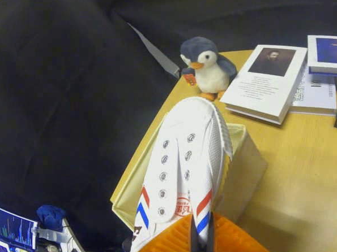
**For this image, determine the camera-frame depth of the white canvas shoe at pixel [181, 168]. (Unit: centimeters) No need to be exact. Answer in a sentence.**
The white canvas shoe at pixel [181, 168] is at a depth of 15 cm.

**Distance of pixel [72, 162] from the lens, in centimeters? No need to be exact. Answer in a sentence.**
Relative to the camera, pixel [72, 162] sits at a depth of 89 cm.

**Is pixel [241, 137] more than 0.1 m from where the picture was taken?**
Yes.

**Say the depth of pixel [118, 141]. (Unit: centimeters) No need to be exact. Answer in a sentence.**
The estimated depth of pixel [118, 141] from the camera is 106 cm.

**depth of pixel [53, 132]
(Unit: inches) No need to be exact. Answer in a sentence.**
Pixel [53, 132] has a depth from the camera of 32 in.

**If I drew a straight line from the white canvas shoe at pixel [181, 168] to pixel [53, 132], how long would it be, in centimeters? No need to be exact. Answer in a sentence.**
The distance of the white canvas shoe at pixel [181, 168] from pixel [53, 132] is about 89 cm.

